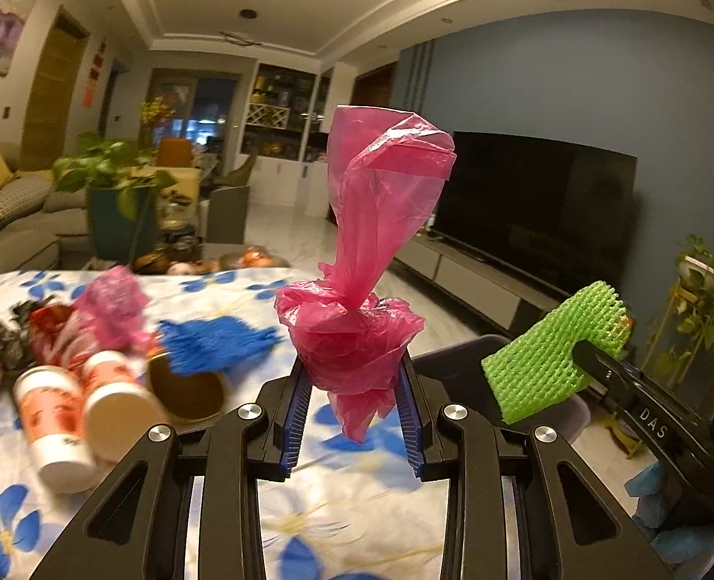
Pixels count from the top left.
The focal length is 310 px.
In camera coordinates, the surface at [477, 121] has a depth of 202cm.
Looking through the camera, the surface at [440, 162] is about 8cm away.
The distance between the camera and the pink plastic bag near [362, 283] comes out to 10cm.
